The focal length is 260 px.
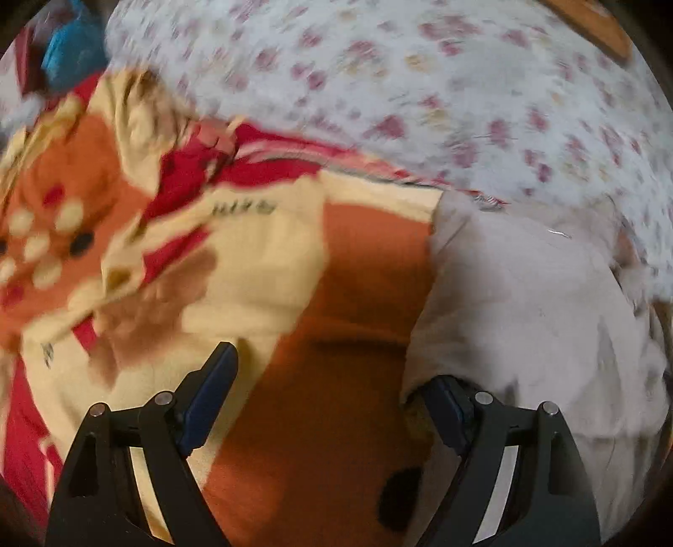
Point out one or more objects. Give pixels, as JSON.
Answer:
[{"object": "beige zip jacket", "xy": [526, 302]}]

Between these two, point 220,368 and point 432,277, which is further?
point 432,277

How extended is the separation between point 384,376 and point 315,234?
10.4cm

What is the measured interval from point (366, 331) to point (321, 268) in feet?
0.166

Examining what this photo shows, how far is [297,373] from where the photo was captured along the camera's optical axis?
0.415ft

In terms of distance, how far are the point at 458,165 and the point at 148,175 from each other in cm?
32.3

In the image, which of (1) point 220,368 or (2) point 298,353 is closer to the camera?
(1) point 220,368

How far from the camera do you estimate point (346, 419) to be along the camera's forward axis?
0.113 meters

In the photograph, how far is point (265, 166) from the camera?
0.240 meters

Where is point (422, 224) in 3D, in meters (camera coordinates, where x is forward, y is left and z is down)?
(0.206, -0.082, -0.043)

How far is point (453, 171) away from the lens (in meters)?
0.227

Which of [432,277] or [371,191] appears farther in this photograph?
[371,191]

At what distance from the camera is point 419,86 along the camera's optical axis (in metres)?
0.193

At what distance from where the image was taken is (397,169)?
24.4 cm

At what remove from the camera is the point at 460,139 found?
8.13 inches

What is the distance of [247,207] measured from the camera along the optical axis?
7.44 inches

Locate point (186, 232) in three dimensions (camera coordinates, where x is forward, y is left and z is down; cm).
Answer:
(17.9, 10.7, -3.4)

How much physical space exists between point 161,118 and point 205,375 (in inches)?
12.47
